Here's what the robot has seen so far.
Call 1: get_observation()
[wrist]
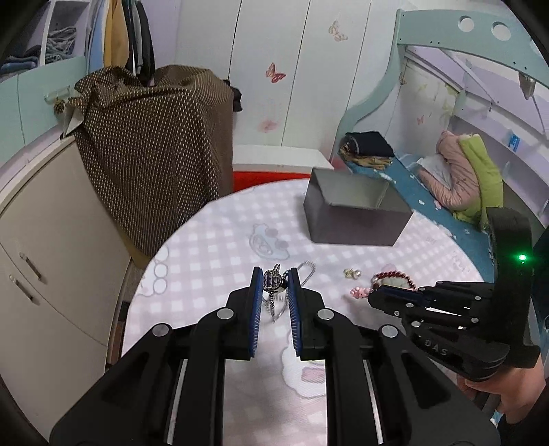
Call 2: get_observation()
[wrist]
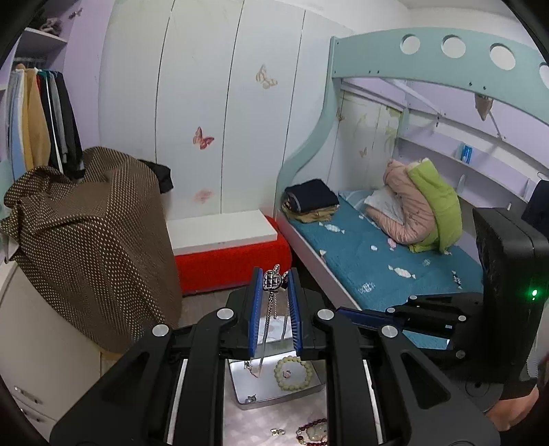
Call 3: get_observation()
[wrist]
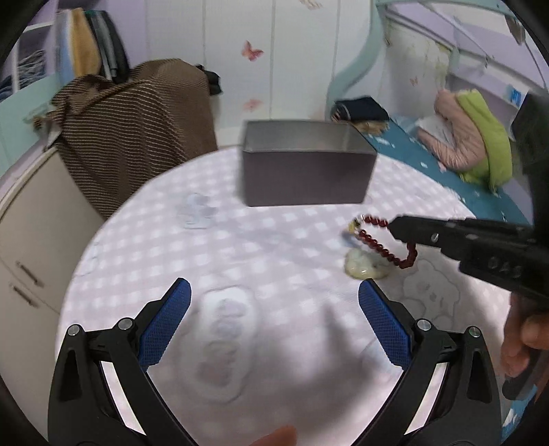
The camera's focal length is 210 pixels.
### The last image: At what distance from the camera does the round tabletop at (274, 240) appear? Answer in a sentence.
It's roughly 20.2 centimeters from the lens.

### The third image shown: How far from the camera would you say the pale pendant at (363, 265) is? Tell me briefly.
About 17.0 centimeters from the camera.

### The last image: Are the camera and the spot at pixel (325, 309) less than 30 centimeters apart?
Yep.

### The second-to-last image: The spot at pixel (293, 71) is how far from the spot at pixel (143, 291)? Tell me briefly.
Best guess: 133.9 centimeters.

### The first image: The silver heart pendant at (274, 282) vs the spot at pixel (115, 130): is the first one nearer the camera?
Yep.

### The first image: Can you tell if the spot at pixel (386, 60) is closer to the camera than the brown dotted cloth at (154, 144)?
Nope.

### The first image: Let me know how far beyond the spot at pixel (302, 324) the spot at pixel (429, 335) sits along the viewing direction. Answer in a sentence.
I'd say 2.3 centimeters.

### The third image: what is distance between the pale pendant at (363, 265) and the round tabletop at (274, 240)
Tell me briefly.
8.6 centimeters

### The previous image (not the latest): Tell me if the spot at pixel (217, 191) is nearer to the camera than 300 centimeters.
Yep.

